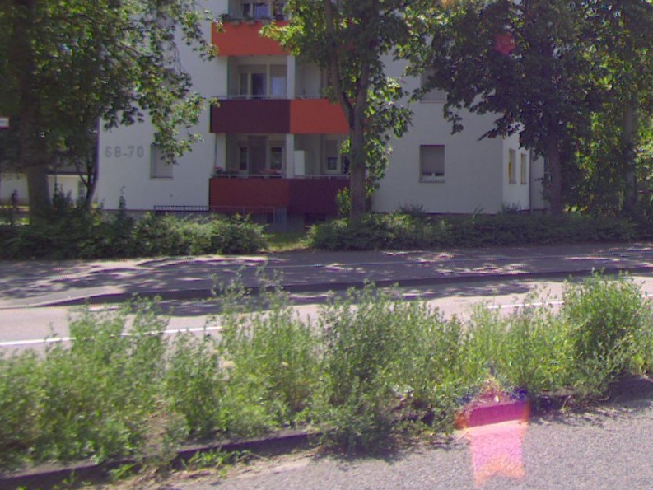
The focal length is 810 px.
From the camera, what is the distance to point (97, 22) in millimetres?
19057

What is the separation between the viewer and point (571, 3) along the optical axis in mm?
21361

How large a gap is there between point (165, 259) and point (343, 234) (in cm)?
420

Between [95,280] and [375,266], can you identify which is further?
[375,266]

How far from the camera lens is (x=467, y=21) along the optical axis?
18.8m

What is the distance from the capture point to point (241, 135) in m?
31.0

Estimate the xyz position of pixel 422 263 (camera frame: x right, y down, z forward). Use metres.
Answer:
(1.79, 0.32, 15.03)

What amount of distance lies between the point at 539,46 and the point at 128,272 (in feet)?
39.9

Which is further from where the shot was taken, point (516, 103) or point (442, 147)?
point (442, 147)

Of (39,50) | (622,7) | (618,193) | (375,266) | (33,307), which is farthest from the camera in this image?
(618,193)

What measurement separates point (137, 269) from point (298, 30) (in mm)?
8222

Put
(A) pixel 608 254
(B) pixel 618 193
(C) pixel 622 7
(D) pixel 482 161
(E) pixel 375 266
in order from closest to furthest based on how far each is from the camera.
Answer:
(E) pixel 375 266 < (A) pixel 608 254 < (C) pixel 622 7 < (B) pixel 618 193 < (D) pixel 482 161

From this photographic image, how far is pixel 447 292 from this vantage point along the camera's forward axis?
1174 centimetres

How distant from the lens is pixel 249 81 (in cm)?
3086

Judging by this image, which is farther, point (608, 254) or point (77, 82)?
point (77, 82)

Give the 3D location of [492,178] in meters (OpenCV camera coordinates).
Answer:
(5.59, -2.15, 27.04)

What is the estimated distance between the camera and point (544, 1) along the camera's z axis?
61.6 feet

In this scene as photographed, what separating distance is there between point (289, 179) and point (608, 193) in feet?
38.2

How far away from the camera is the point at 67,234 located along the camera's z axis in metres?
17.2

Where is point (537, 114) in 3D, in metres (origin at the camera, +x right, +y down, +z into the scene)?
(5.43, -3.24, 20.40)

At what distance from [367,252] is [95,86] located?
7.09m

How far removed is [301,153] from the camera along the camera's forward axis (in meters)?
29.2

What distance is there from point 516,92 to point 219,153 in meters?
13.5
